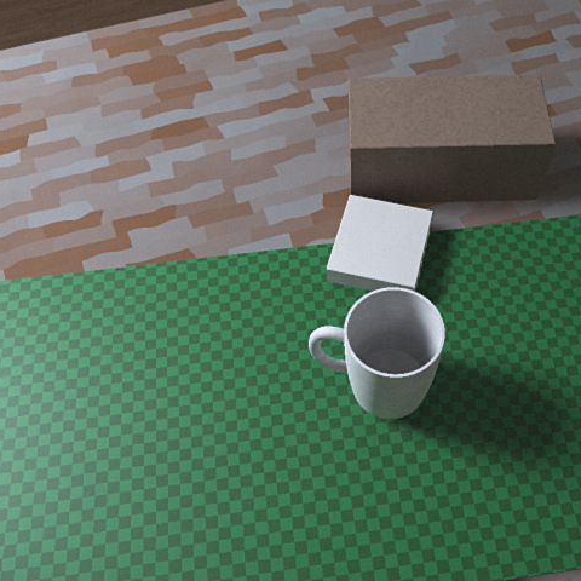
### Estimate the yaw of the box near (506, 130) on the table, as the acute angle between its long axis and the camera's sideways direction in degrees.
1°

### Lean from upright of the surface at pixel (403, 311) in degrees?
1°

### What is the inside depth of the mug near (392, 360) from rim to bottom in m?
0.096 meters

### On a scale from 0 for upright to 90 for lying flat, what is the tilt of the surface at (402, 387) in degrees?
1°

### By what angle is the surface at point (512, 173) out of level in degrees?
90°

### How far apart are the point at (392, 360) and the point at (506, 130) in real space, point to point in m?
0.242 meters

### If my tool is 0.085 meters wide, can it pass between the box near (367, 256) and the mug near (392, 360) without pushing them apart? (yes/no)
No

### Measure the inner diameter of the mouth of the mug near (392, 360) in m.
0.073 meters

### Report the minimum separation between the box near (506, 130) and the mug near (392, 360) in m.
0.162 meters

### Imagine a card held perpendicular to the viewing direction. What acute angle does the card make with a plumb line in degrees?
59°

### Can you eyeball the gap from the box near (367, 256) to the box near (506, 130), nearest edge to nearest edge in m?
0.007 meters

